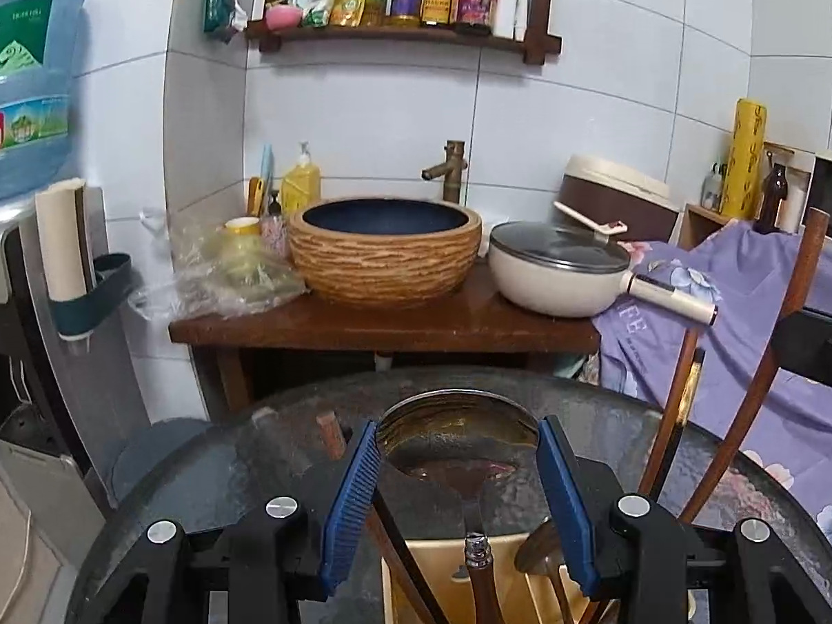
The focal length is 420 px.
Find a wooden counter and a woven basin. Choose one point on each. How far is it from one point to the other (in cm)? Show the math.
Wooden counter: pixel (386, 329), depth: about 68.8 cm
Woven basin: pixel (386, 250), depth: about 66.4 cm
Gap in the image plane: about 12.7 cm
Depth gap = 68.8 - 66.4 = 2.4 cm
Straight-line distance = sqrt(gap in the image plane^2 + depth gap^2) = sqrt(12.7^2 + 2.4^2) = 12.9 cm
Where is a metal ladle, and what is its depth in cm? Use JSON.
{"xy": [458, 428], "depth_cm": 11.7}
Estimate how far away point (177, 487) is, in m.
0.341
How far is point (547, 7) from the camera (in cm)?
83.7
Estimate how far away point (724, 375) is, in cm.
67.9
